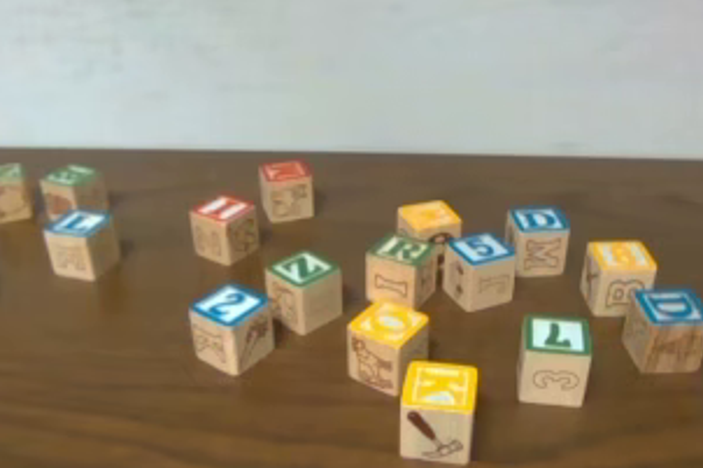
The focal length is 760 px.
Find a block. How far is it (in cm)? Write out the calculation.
Position in the image: (441, 392)
Edge pixels: (432, 459), (442, 364)
Apparent size = sqrt((442 - 432)**2 + (459 - 364)**2) = 96 px
Physical size ~ 4.1 cm
Distance from the camera = focal length * physical size / apparent size = 760 * 4.1 / 96 = 32.5 cm
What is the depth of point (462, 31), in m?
0.551
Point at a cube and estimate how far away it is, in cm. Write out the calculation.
Position in the image: (306, 285)
Edge pixels: (289, 256), (322, 322)
Apparent size = sqrt((322 - 289)**2 + (322 - 256)**2) = 74 px
Physical size ~ 4.0 cm
Distance from the camera = focal length * physical size / apparent size = 760 * 4.0 / 74 = 41.1 cm
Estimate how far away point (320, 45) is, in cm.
56.5
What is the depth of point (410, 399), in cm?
31.4
